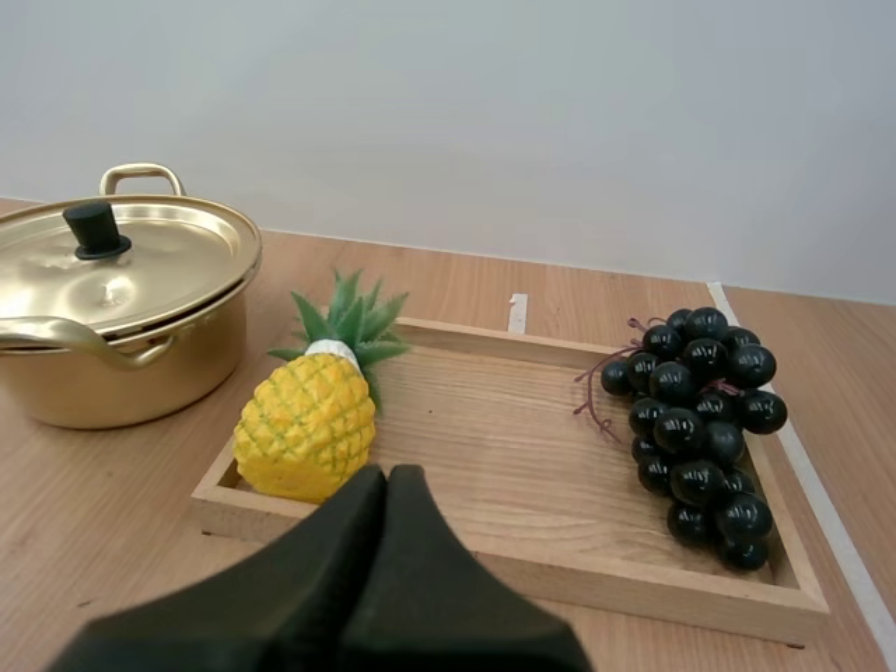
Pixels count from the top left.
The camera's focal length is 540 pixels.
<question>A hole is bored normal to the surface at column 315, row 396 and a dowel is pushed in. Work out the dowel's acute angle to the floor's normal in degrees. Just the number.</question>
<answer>11</answer>
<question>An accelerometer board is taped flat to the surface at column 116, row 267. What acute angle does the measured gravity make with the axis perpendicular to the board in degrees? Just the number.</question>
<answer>11</answer>
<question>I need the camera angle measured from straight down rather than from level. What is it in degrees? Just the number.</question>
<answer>55</answer>
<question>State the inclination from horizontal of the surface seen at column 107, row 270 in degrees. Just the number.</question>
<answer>10</answer>
